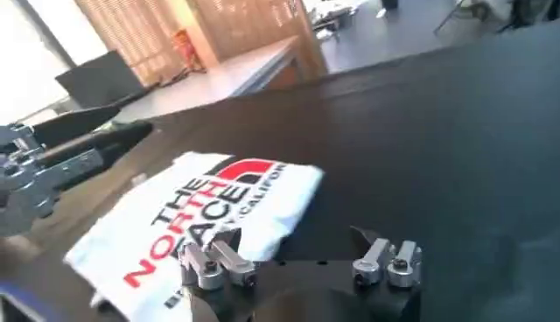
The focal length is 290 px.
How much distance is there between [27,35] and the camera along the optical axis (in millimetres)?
1850

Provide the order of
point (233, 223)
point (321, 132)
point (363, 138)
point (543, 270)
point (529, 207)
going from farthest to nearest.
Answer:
1. point (321, 132)
2. point (363, 138)
3. point (233, 223)
4. point (529, 207)
5. point (543, 270)

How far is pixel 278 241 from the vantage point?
0.268m

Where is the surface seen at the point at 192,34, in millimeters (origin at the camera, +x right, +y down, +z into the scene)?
(-489, -709, 1544)

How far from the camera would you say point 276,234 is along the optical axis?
270 millimetres

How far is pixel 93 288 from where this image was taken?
34.0 centimetres

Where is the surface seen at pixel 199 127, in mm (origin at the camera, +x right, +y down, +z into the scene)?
(-196, -90, 683)

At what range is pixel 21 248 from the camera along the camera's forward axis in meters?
0.526

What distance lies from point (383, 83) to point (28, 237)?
0.735 meters

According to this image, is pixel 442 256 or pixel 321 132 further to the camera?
pixel 321 132

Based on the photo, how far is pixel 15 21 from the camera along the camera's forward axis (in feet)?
5.928

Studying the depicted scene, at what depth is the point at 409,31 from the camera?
333.3cm

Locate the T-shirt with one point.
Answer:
(206,215)

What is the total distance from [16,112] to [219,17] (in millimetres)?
1550

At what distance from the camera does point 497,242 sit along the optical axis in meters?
0.199

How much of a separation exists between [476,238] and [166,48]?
1975mm

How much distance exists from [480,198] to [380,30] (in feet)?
14.099

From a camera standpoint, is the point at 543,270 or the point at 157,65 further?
the point at 157,65
